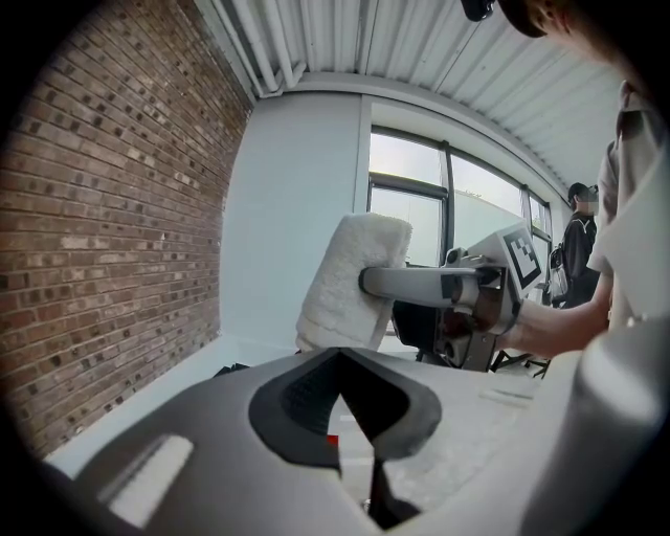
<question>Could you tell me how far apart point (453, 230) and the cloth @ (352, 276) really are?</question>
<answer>176.0 centimeters</answer>
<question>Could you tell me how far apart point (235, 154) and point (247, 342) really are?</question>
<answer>162.3 centimeters</answer>
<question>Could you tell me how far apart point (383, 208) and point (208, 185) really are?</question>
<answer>145.9 centimeters</answer>
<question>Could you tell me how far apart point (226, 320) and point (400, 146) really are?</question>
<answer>245.3 centimeters</answer>
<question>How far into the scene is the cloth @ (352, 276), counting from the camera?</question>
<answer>14.6 centimeters</answer>
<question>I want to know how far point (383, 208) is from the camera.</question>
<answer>140.8 centimeters</answer>
